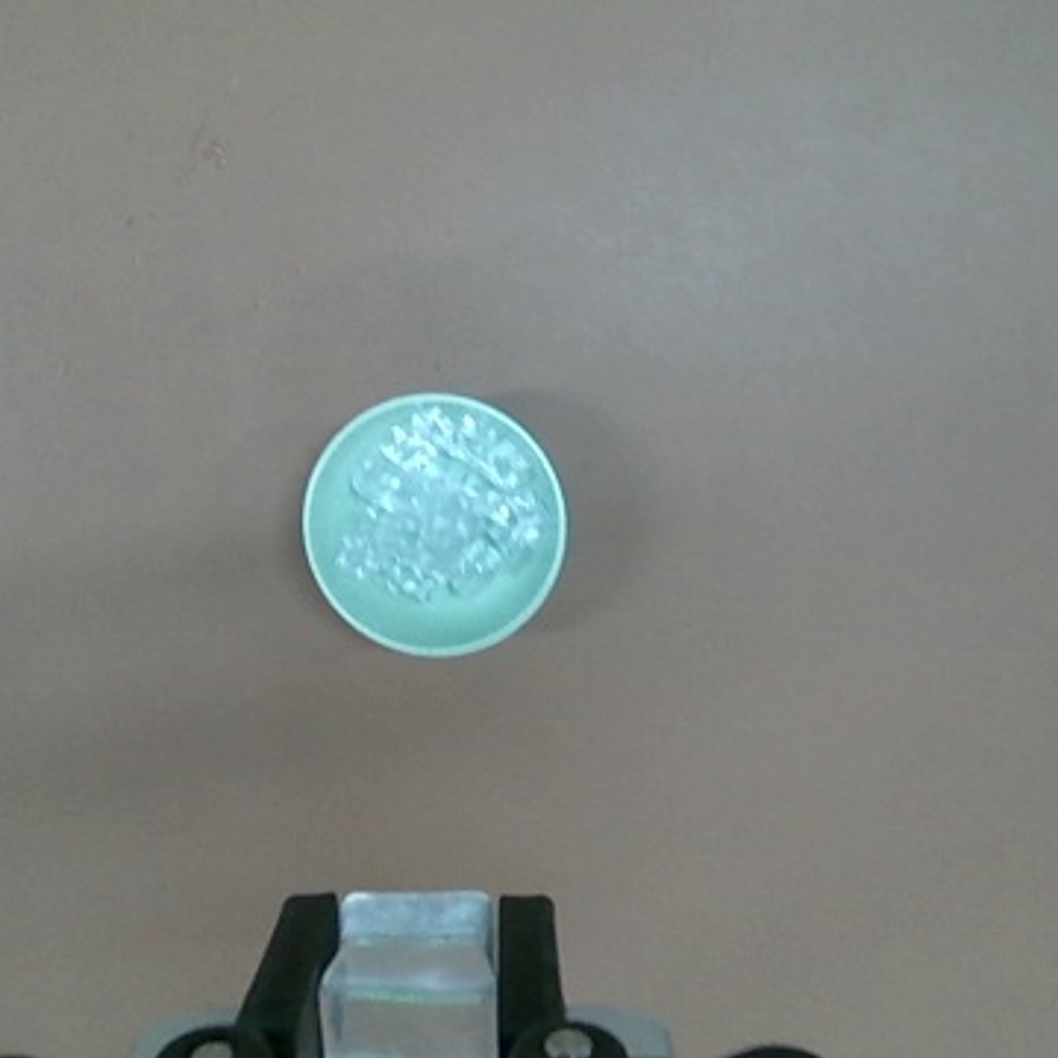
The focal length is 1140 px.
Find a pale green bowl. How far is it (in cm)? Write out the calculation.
Location: (456, 624)
Edge pixels: (304, 526), (565, 526)
Apparent span = 565 - 304 = 261 px
True span ≈ 13.5 cm
Depth = focal length · true span / apparent span = 1140 · 13.5 / 261 = 59.0 cm
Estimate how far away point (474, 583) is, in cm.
60.9
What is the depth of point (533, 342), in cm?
61.4
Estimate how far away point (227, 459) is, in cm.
63.3
